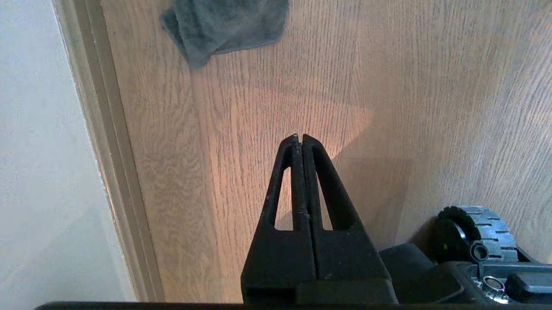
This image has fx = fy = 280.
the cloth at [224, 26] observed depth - 39 cm
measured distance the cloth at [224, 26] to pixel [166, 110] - 17 cm
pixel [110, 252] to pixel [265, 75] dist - 39 cm
